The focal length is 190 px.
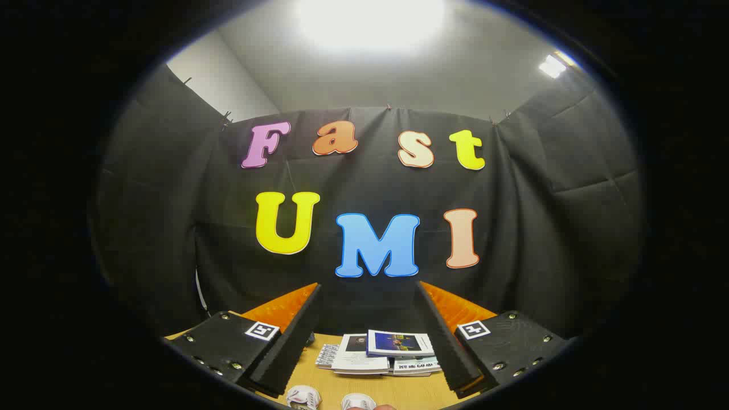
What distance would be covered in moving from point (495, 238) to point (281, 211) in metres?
0.988

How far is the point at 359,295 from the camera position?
0.711m

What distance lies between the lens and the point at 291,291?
72.9 cm

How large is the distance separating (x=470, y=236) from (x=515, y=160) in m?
0.502

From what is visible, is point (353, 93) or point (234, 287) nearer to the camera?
point (234, 287)

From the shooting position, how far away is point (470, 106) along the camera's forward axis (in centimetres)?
181.3

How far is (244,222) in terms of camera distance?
80.4cm

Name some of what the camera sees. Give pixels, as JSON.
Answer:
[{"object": "wooden table", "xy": [398, 389]}]

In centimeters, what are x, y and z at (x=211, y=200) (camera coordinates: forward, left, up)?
(84.8, 99.1, 8.3)

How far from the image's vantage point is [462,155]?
2.653 feet

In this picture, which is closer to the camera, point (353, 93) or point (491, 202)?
point (491, 202)

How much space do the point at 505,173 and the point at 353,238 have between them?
0.796 m

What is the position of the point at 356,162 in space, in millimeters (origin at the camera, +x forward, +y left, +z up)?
(813, 60, 257)

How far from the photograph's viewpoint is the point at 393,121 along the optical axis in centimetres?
88.5

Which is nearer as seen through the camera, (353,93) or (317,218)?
(317,218)

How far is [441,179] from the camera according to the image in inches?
30.87

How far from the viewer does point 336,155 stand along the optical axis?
0.834 meters

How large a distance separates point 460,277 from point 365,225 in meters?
0.490
